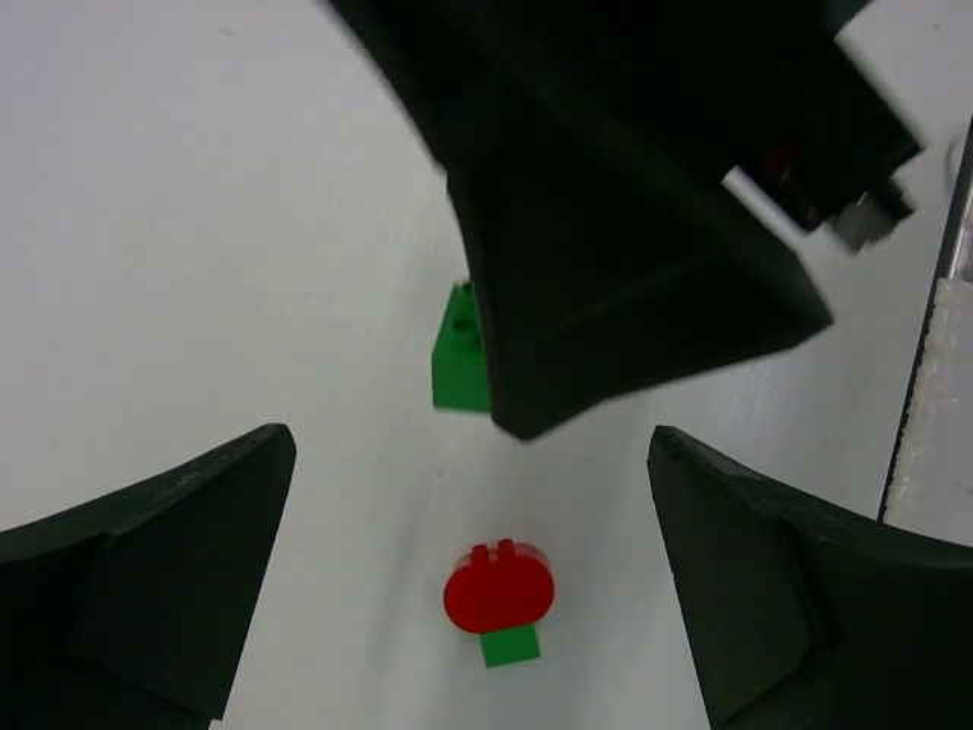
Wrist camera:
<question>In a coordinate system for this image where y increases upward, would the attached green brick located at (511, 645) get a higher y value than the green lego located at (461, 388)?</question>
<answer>no</answer>
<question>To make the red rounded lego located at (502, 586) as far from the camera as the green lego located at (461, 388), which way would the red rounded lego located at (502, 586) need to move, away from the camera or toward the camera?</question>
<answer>toward the camera</answer>
